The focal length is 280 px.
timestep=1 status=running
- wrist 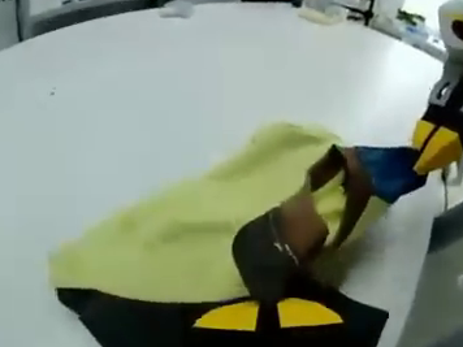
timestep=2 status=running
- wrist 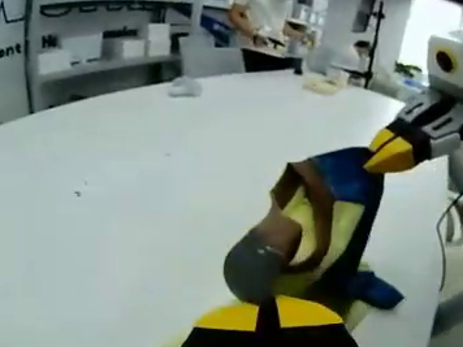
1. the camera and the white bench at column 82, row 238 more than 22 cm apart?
Yes
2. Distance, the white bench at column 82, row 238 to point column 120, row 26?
269.6 cm
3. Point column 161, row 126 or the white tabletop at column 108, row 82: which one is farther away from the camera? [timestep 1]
The white tabletop at column 108, row 82
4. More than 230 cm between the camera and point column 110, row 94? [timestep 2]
No
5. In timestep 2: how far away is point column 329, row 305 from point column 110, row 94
105.3 cm
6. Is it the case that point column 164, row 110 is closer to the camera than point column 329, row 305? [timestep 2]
No
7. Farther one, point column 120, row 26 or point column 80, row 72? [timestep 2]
Point column 120, row 26
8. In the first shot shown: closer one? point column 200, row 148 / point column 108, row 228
Point column 108, row 228
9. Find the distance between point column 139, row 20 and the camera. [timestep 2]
249.3 cm
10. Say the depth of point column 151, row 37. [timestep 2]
217.0 cm
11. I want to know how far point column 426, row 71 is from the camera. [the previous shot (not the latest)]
93.4 cm
